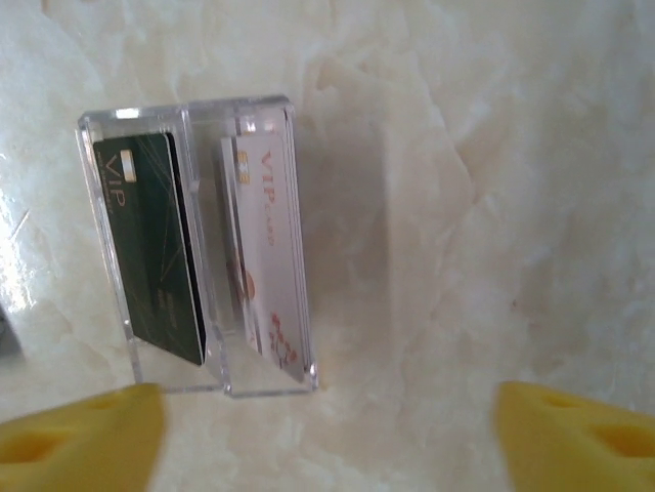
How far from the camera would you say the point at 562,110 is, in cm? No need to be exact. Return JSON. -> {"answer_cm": 21}
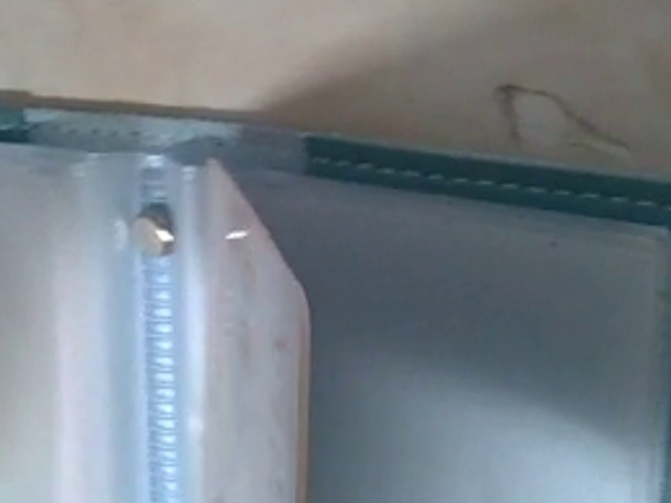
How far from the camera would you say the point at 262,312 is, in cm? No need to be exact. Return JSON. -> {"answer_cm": 13}
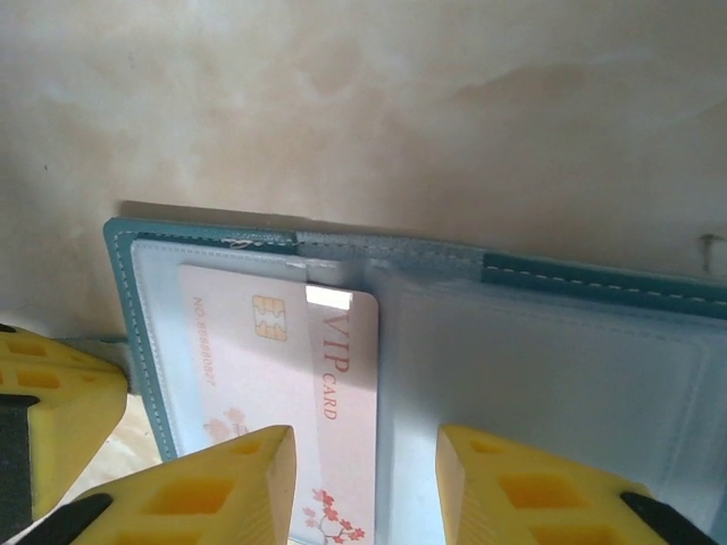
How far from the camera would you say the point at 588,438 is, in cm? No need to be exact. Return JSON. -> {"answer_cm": 9}
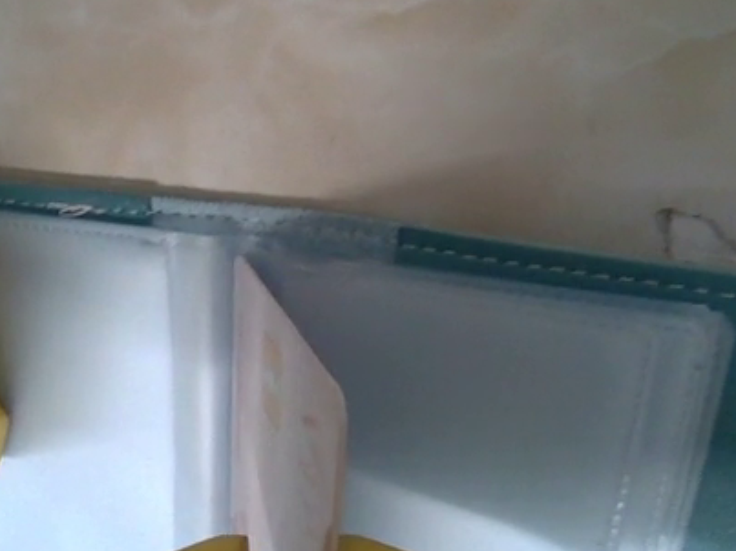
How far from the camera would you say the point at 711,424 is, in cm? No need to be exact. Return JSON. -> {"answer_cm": 11}
